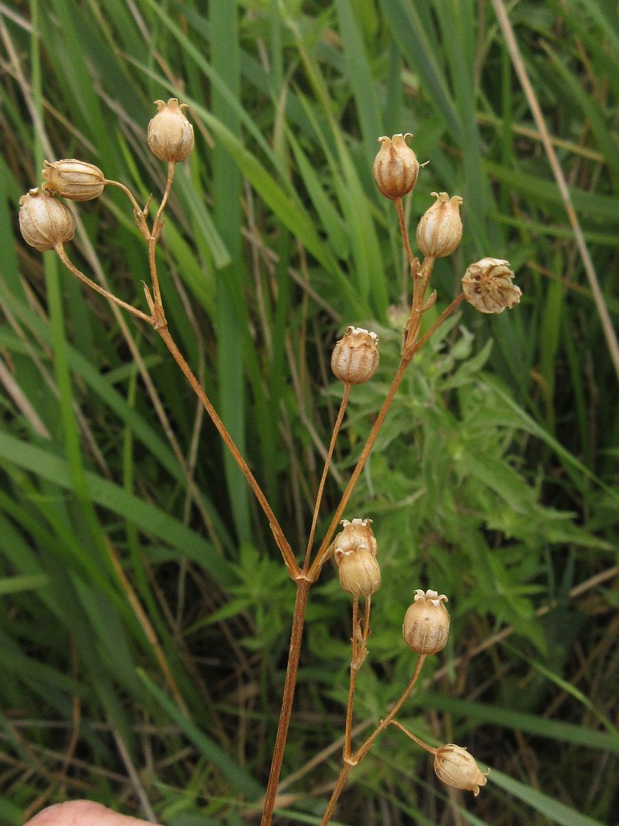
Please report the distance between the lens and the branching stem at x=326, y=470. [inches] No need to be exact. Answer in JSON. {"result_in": 10}
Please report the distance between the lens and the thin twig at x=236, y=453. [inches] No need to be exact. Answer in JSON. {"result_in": 10}
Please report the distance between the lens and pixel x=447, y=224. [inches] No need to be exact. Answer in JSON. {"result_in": 10}
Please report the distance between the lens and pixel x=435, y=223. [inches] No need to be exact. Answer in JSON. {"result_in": 10}
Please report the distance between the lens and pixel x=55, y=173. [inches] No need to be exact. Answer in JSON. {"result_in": 10}
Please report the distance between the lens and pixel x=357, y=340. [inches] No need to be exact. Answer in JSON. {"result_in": 10}
